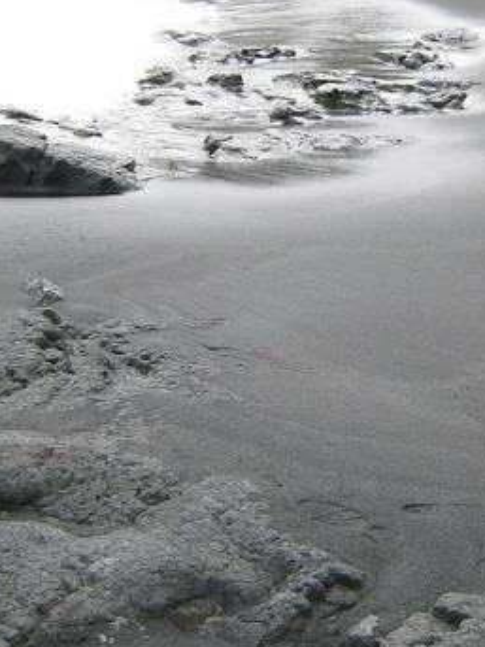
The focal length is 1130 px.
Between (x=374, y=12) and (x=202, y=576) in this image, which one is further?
(x=374, y=12)

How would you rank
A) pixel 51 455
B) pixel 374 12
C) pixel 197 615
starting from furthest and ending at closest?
pixel 374 12 → pixel 51 455 → pixel 197 615

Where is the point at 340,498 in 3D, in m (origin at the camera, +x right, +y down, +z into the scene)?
(0.24, 0.43, 2.79)

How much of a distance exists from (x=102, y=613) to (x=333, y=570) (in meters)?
0.51

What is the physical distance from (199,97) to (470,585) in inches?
208

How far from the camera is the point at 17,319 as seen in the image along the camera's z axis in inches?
141

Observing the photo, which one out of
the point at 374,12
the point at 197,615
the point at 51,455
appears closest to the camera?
the point at 197,615

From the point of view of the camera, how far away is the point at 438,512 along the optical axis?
2742 millimetres

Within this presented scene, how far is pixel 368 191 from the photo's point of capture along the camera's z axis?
5.05m

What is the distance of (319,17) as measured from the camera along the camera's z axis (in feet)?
34.4

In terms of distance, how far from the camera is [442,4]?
36.0ft

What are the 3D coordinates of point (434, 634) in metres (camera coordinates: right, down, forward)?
(0.39, 0.63, 2.32)

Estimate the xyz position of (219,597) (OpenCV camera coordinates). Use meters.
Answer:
(-0.05, 0.60, 2.50)

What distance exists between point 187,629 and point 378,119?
4654mm

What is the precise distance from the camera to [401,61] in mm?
8313

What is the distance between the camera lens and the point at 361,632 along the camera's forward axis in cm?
235

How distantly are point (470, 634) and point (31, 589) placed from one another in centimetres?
93

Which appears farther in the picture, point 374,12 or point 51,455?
point 374,12

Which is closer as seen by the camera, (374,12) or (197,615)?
(197,615)

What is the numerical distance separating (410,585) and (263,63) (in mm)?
6483

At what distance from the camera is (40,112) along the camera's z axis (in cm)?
710

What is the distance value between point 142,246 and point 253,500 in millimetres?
1696

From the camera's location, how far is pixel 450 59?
8.47 m
